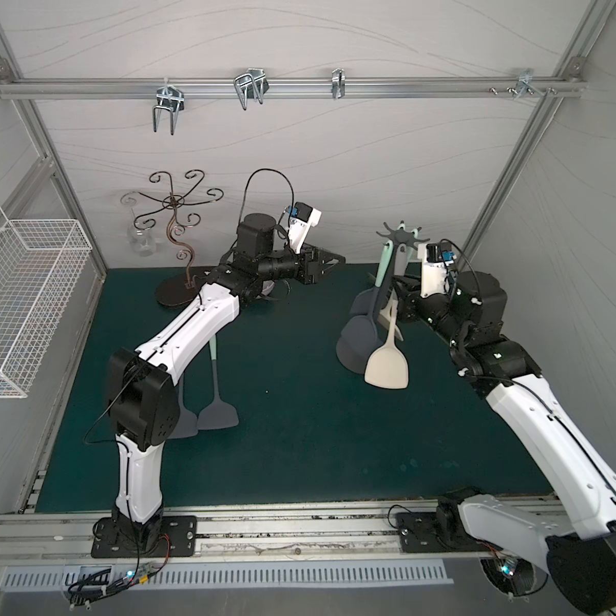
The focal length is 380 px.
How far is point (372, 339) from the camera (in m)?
0.873
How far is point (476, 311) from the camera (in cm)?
53.2
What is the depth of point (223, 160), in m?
0.979
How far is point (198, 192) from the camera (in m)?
0.959
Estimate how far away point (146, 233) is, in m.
1.010
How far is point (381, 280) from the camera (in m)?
0.786
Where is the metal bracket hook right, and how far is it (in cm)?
(525, 78), 77.9 cm
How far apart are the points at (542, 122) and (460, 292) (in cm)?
64.6
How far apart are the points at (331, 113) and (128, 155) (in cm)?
52.2
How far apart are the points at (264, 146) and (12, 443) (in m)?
0.896
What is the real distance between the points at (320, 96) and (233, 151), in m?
0.256
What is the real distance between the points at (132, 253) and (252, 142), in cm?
44.6
